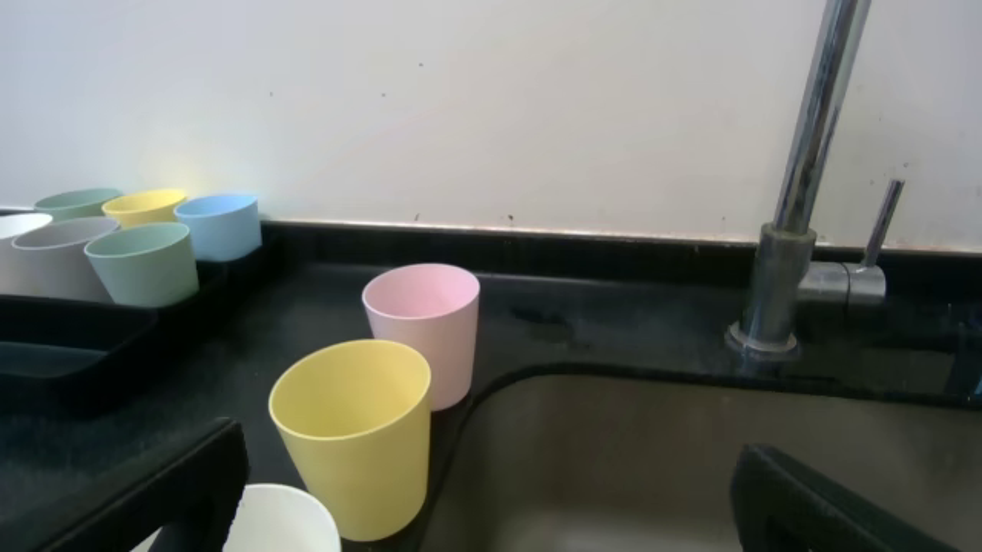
Left of the end effector or right of it, where's the pink cup at (421, 298)?
left
Which is nearer the gripper, the tap or the yellow cup at (349, 407)?
the yellow cup
What is the remaining forward travel for the fingers to reach the pink cup at (421, 298)?
24.5 cm
